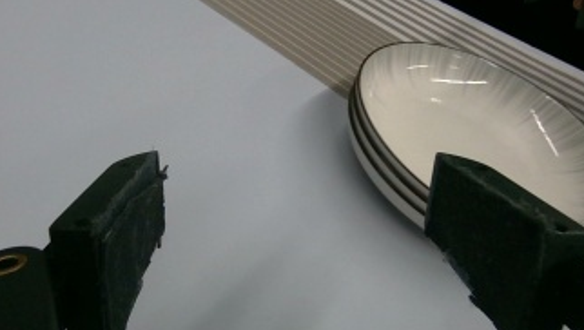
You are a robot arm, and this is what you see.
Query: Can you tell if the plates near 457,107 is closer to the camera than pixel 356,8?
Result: yes
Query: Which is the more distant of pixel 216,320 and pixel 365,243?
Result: Pixel 365,243 is further away.
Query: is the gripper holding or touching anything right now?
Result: It doesn't appear to be holding anything; the jaws are open with nothing between them but bare tabletop and part of the dishes behind.
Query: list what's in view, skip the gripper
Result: stacked white dishes, striped mat, pale tabletop
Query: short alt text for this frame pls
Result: Open gripper near dark-rimmed white dishes on a table
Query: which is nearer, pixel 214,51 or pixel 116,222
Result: Pixel 116,222 sits closer.
